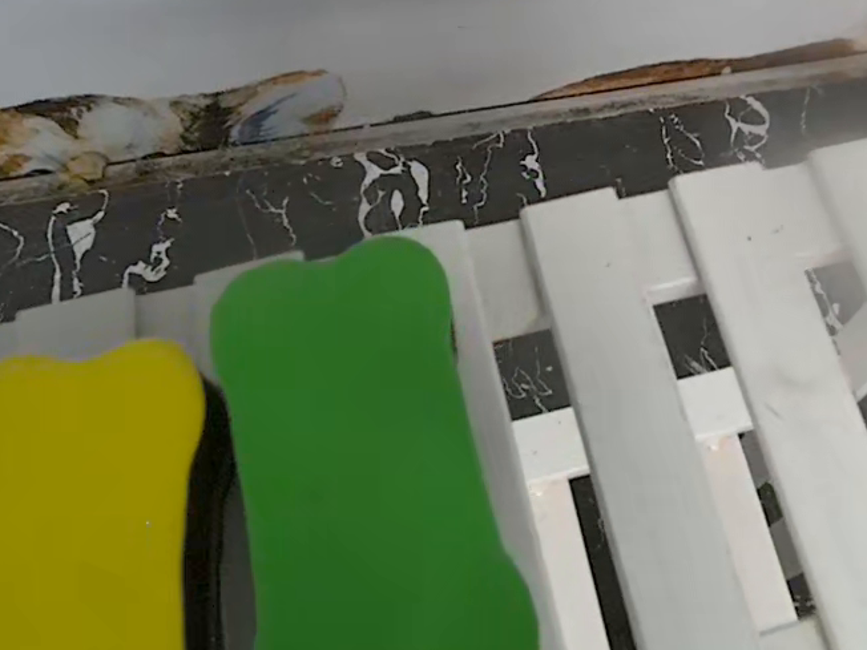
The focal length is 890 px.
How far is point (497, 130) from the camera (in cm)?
51.3
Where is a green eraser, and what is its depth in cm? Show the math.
Pixel: (394, 597)
Opposite edges: (247, 540), (483, 478)
Size in pixels = sqrt((483 - 247)**2 + (540 - 478)**2) = 244 px
Physical size ~ 3.3 cm
Distance from the camera = focal length * physical size / size in pixels = 890 * 3.3 / 244 = 12.0 cm
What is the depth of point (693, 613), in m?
0.143
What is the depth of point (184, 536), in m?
0.125
